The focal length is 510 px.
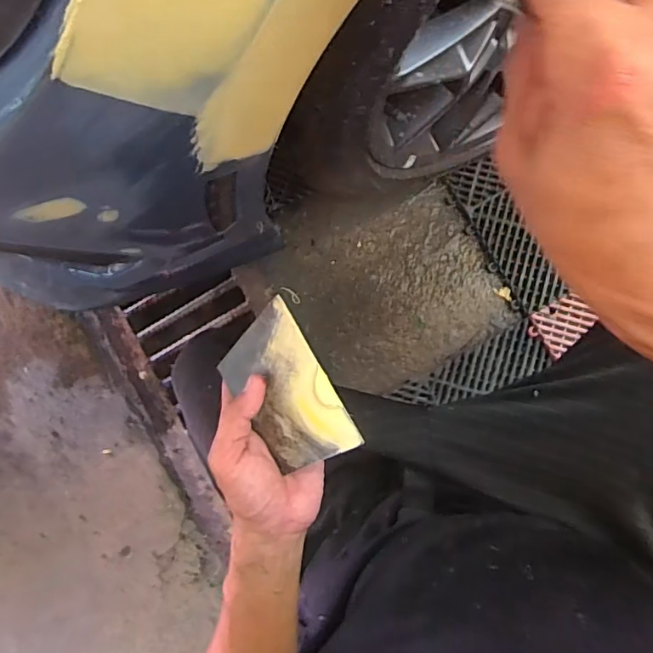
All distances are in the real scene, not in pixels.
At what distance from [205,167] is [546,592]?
1.298 feet

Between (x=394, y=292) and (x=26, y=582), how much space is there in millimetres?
886

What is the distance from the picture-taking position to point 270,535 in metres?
0.387

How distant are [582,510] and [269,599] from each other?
29.1 cm

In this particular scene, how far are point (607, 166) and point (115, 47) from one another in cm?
23.1

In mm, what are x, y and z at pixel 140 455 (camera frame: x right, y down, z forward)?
(-346, 240, 952)

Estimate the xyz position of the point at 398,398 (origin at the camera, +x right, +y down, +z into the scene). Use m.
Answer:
(0.121, 0.121, 0.859)

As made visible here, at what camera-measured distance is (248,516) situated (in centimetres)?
37.8

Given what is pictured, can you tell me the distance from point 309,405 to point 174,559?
0.715 meters

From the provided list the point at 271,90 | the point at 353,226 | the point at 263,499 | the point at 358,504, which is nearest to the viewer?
the point at 271,90

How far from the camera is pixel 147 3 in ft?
0.784

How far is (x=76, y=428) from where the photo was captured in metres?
0.947

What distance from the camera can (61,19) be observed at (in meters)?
0.234

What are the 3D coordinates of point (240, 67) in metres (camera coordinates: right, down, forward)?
(-0.050, -0.149, 0.294)

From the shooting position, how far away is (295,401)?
0.384 metres

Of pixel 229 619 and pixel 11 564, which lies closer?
pixel 229 619

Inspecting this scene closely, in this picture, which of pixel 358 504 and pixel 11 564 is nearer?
pixel 358 504

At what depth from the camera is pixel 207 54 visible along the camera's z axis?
276mm

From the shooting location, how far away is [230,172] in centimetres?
40.9

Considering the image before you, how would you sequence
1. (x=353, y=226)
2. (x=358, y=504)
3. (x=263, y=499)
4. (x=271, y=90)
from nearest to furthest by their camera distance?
1. (x=271, y=90)
2. (x=263, y=499)
3. (x=358, y=504)
4. (x=353, y=226)

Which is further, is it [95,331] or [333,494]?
[95,331]

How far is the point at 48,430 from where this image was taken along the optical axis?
97.2cm

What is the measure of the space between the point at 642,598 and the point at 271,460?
26.3 centimetres
